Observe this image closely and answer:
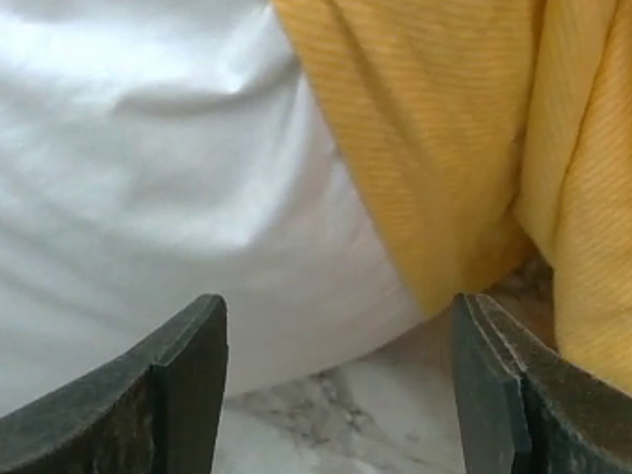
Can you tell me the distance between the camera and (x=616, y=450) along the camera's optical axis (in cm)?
7.0

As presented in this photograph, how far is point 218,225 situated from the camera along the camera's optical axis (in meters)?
0.20

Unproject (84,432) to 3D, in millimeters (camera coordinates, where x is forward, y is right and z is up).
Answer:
(81, -25, -21)

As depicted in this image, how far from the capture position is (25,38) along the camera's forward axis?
0.553ft

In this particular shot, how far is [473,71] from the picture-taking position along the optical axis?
0.622 feet

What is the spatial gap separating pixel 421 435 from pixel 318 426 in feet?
0.18

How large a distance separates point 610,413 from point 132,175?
0.13 metres

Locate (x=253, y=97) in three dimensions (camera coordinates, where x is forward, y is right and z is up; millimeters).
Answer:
(178, -15, 34)

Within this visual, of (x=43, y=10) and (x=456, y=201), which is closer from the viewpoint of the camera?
(x=43, y=10)

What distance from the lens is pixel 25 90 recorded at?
17.3cm

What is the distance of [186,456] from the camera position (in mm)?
115

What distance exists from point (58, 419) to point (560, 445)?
56mm

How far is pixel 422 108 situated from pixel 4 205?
4.31 inches

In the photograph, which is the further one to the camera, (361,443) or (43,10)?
(361,443)

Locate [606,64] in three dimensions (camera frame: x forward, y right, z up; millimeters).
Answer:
(197, 81, 48)

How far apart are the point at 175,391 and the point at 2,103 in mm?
101

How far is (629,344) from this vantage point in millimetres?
223

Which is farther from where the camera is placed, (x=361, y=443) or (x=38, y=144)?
(x=361, y=443)

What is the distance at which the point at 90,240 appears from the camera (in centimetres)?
19.5

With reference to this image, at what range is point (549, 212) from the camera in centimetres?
23.2

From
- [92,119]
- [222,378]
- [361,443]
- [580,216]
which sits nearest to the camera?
[222,378]

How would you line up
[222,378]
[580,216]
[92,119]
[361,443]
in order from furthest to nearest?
[361,443]
[580,216]
[92,119]
[222,378]

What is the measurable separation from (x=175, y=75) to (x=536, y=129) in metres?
0.10
